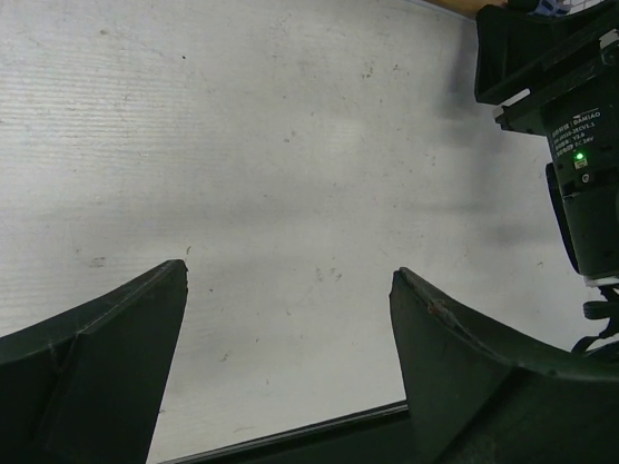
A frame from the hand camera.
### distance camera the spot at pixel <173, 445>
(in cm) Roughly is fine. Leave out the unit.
29

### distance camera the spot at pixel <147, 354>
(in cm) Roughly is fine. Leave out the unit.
11

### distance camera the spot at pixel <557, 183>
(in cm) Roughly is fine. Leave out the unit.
27

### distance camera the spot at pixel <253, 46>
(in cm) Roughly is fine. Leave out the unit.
28

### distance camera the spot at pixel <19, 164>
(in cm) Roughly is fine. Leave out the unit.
23

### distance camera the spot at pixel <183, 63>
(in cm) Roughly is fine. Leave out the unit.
26

